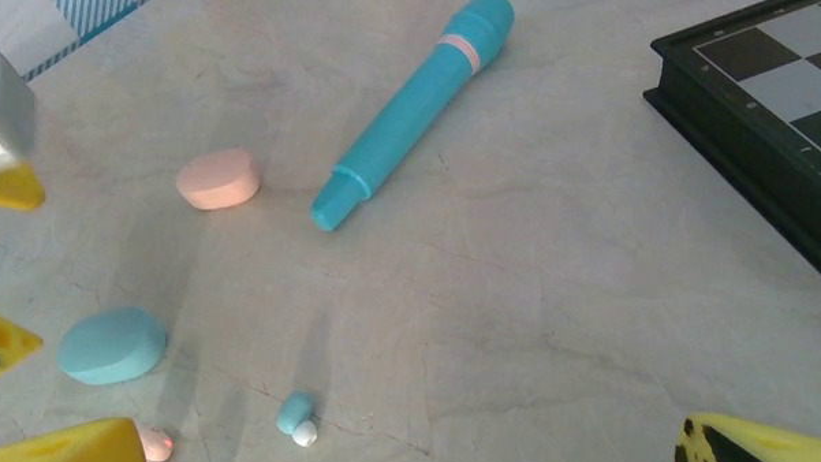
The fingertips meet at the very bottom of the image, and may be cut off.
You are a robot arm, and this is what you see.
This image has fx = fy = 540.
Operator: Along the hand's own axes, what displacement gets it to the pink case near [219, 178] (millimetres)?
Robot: left: 131, down: 55, forward: 293
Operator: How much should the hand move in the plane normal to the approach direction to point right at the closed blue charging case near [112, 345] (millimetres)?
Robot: left: 169, down: 118
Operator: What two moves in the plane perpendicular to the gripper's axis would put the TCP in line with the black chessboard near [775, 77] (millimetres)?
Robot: right: 208, up: 24
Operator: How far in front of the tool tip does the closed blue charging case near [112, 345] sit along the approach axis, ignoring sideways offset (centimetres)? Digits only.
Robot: 18.3
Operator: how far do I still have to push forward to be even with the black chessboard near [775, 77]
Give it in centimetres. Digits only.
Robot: 24.2
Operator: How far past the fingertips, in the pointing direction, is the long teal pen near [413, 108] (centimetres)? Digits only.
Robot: 30.7
